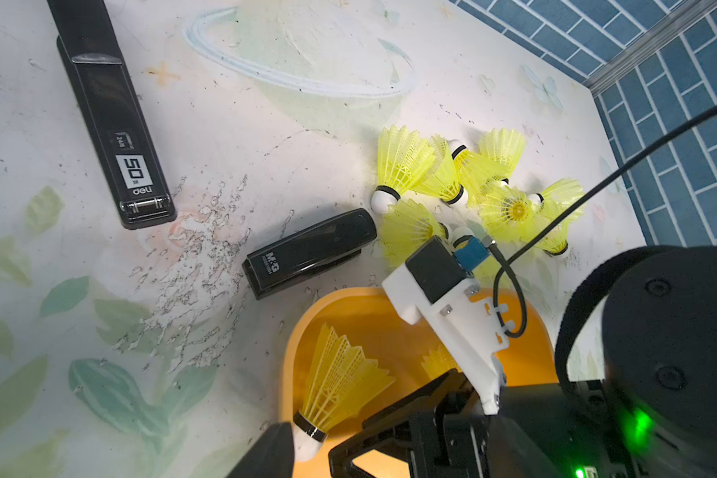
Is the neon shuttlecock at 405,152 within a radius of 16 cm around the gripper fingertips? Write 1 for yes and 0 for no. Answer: 0
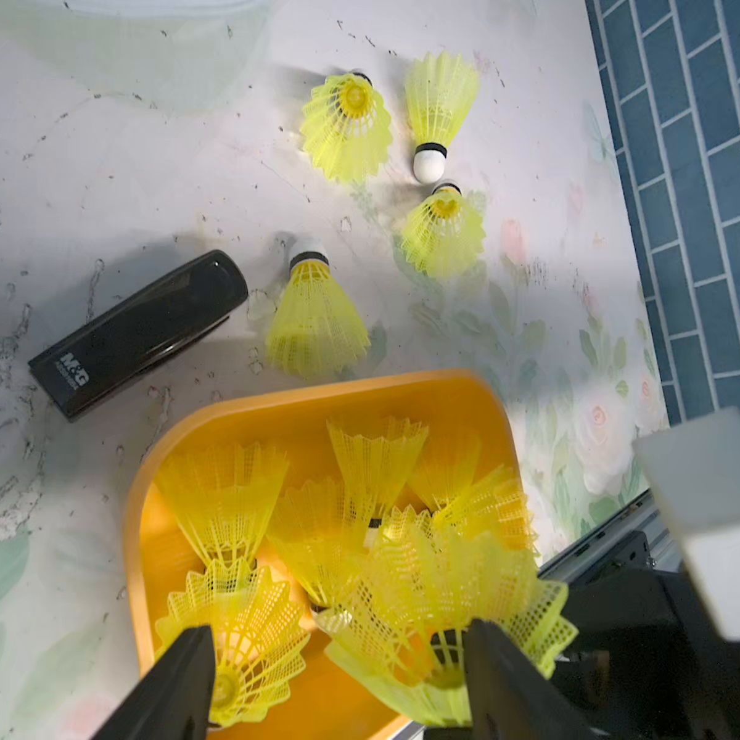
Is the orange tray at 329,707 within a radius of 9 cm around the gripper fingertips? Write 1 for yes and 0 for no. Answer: 0
